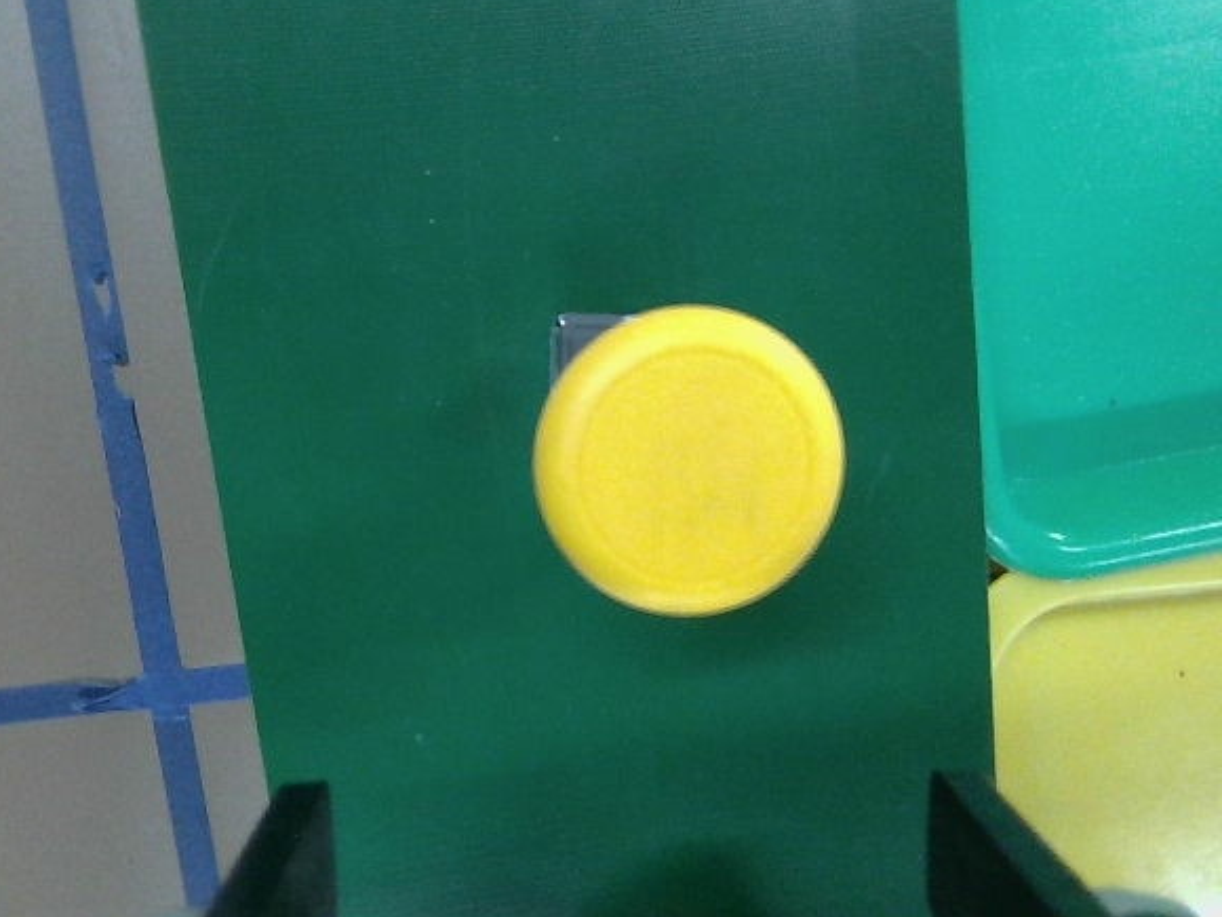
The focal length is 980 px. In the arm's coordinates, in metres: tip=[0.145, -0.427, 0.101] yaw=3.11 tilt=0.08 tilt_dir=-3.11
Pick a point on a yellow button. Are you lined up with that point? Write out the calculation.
Yellow button: at (690, 435)
Spot straight below the gripper: (598, 718)
Error right in the image ≈ 0.008 m
Error up in the image ≈ 0.061 m
Image right, in the arm's axes = (cos(yaw), sin(yaw)) = (cos(3.11), sin(3.11)) = (-1.000, 0.032)
Image up, in the arm's axes = (-sin(yaw), cos(yaw)) = (-0.032, -1.000)
Move = error right · image right + error up · image up = 0.008 · (-1.000, 0.032) + 0.061 · (-0.032, -1.000) = (-0.010, -0.061) m
Goal = tip + move = (0.145, -0.427) + (-0.010, -0.061) = (0.135, -0.488) m
Distance to move = √((-0.010)² + (-0.061)²) = 0.062 m
Lined up (within 0.02 m)? 0.062 ≥ 0.02, so no
